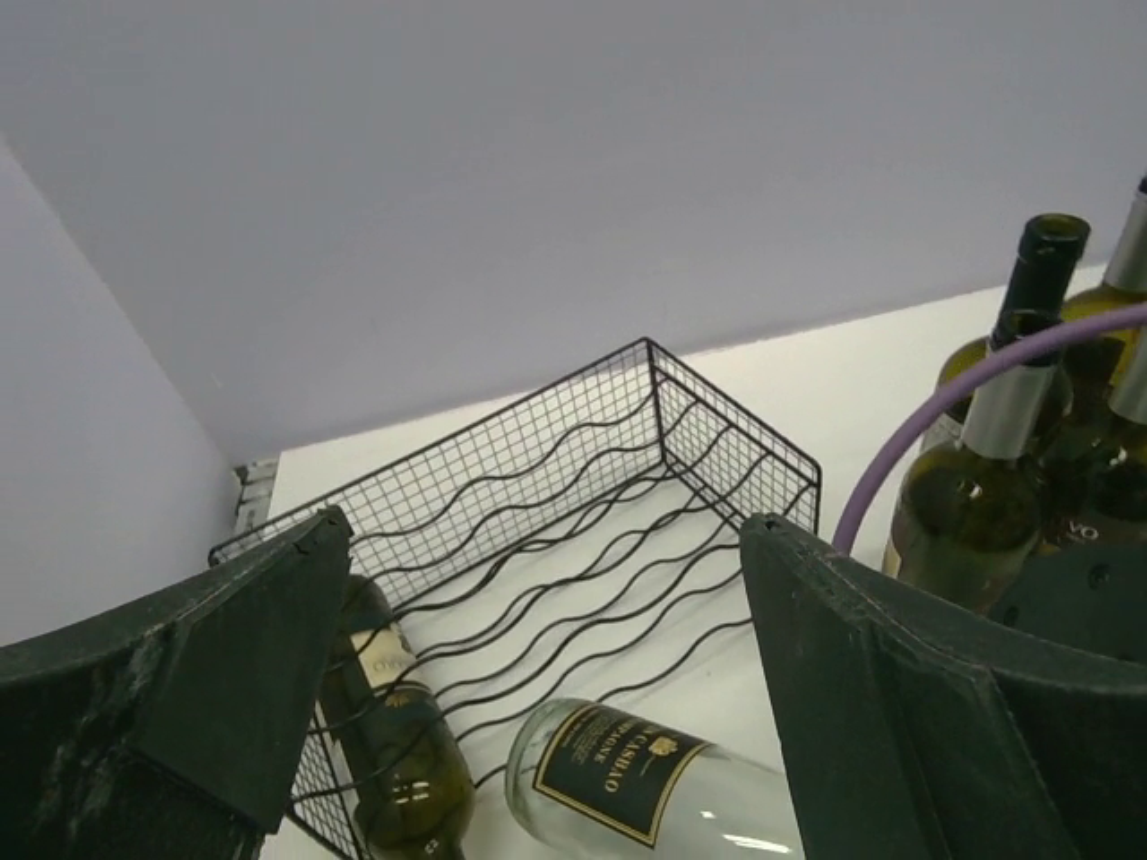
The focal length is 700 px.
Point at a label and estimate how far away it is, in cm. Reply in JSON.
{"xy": [612, 765], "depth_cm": 35.3}
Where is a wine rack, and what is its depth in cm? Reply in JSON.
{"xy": [551, 541], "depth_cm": 62.9}
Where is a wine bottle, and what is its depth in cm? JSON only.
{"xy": [970, 506], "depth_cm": 34.7}
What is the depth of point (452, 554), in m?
0.62
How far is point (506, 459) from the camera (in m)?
0.72
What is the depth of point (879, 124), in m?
0.67
